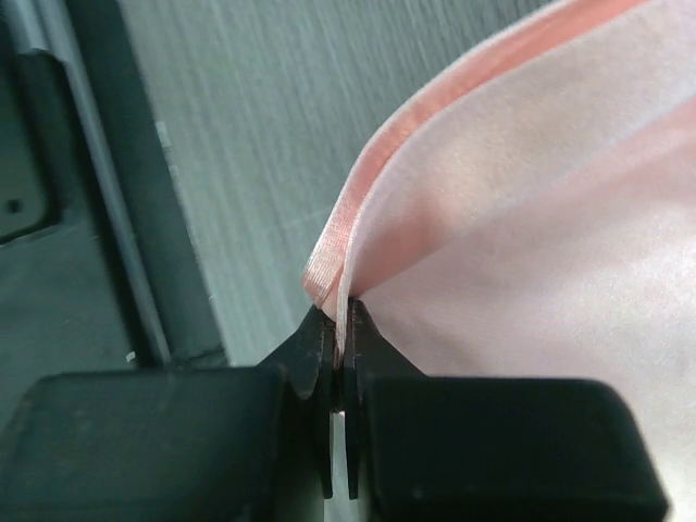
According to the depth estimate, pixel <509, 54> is 13.9 centimetres from the camera.
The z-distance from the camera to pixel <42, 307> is 17.8 centimetres.
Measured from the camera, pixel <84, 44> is 17.3 centimetres away.
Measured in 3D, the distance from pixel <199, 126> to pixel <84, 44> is 6.5 centimetres.
